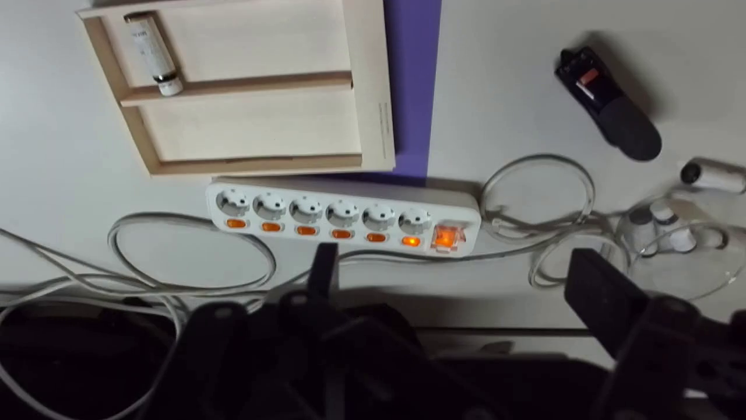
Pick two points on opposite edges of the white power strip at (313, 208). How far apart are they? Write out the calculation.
Real size ≈ 31.4 cm
Opposite edges: (206, 197), (479, 227)
Size in pixels = √((479 - 206)² + (227 - 197)²) = 275 px
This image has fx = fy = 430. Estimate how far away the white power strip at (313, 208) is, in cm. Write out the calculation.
Depth = focal length × real size / size in pixels = 430 × 31.4 / 275 = 49.1 cm
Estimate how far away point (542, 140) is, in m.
0.469
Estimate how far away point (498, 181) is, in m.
0.500
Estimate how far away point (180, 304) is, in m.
0.639
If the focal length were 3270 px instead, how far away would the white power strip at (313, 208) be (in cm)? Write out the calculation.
Depth = focal length × real size / size in pixels = 3270 × 31.4 / 275 = 373.4 cm
